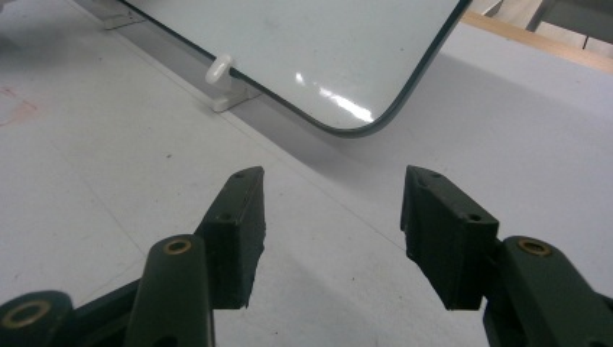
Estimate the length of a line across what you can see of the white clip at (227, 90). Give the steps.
Real size ≈ 3.4 cm
Endpoints: (209, 68), (239, 103)
Size in pixels = √((239 − 209)² + (103 − 68)²) = 46 px
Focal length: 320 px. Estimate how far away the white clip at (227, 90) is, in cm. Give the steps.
Depth = focal length × real size ÷ size in pixels = 320 × 3.4 ÷ 46 = 23.7 cm
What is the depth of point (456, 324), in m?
0.14
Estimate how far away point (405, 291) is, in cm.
15.2
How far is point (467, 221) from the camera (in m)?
0.07
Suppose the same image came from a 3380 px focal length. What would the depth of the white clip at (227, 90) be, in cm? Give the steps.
Depth = focal length × real size ÷ size in pixels = 3380 × 3.4 ÷ 46 = 249.8 cm
